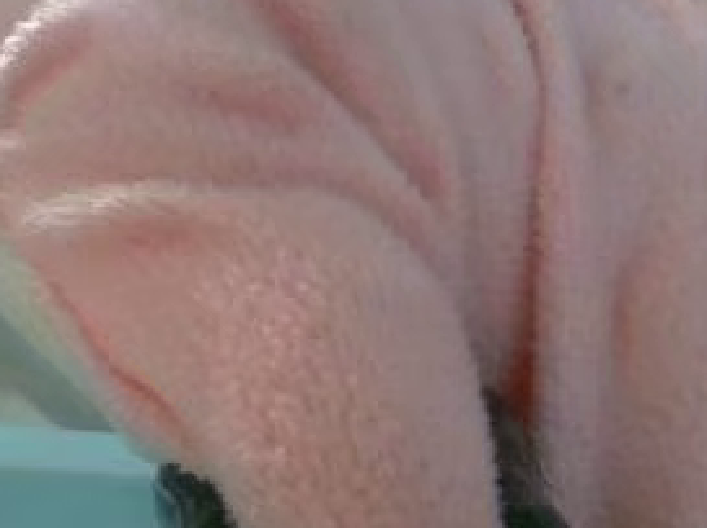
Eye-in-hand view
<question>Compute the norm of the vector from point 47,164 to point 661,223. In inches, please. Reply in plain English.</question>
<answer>Best guess: 2.4 inches.</answer>
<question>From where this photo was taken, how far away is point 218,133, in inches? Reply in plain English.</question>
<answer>It's 3.2 inches away.</answer>
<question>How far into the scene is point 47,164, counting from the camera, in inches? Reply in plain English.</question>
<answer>Close to 3.3 inches.</answer>
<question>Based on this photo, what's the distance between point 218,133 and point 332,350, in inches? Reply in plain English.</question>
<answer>My estimate is 1.0 inches.</answer>
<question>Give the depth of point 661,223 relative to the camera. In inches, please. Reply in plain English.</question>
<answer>It's roughly 4.2 inches from the lens.</answer>
